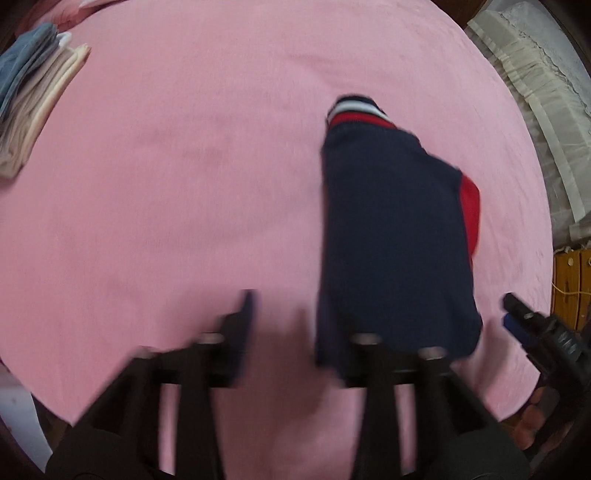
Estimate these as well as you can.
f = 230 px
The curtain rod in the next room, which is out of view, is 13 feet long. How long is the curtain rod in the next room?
The curtain rod is 13 feet long.
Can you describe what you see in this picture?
A folded navy garment with red and white trim lies on a pink cloth surface, with a stack of folded fabric at the upper left and black gripper parts in the foreground.
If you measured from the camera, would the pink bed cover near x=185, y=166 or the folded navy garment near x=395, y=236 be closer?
folded navy garment
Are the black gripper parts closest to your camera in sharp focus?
No, the gripper parts at the bottom look blurry.
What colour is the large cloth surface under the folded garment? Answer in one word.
Pink
